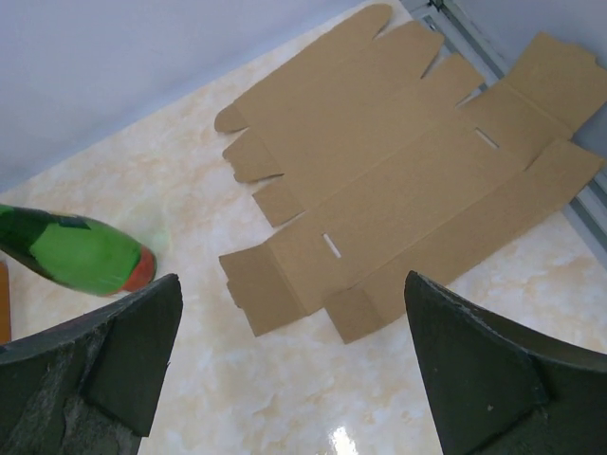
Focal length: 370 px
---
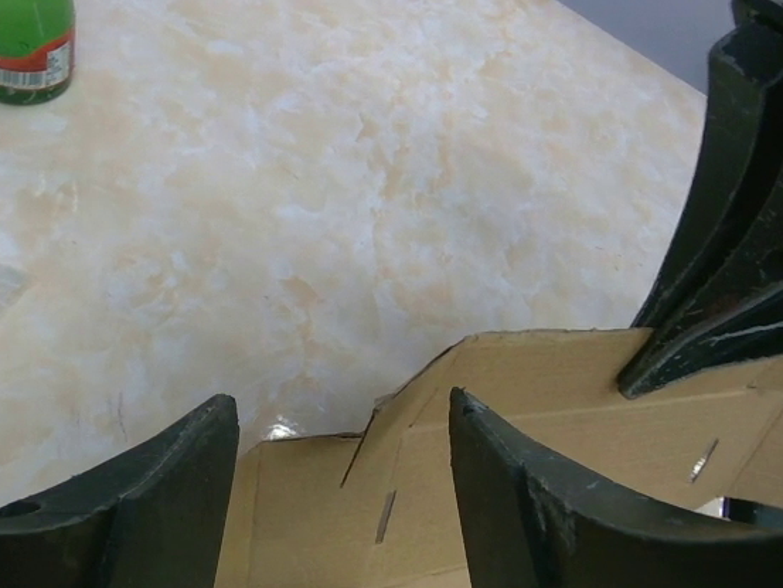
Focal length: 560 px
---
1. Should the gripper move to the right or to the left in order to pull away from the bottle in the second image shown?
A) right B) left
A
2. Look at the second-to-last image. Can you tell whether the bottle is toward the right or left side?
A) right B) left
B
